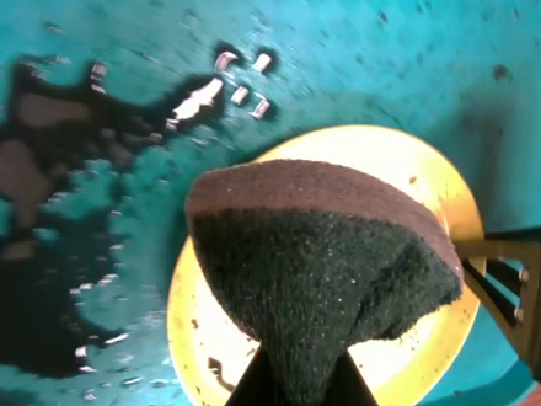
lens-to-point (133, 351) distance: 8.1 inches.
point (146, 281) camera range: 7.9 inches.
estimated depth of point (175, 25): 7.1 inches.
